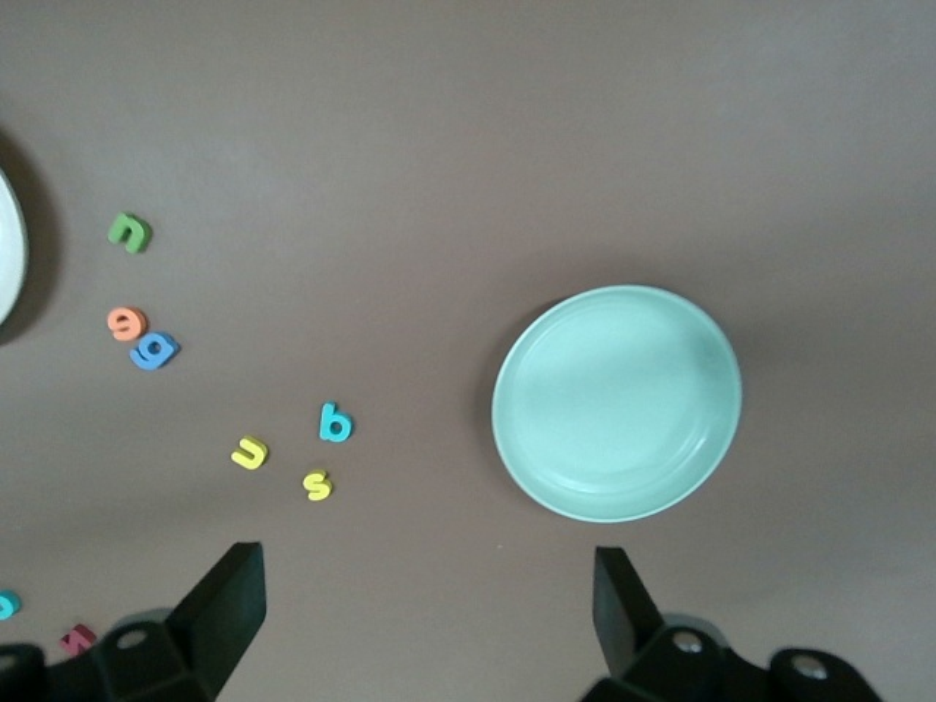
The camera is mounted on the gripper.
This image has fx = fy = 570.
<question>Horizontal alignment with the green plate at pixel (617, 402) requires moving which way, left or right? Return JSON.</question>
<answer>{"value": "right"}</answer>
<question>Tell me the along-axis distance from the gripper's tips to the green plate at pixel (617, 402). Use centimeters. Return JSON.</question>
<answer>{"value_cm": 30.2}</answer>
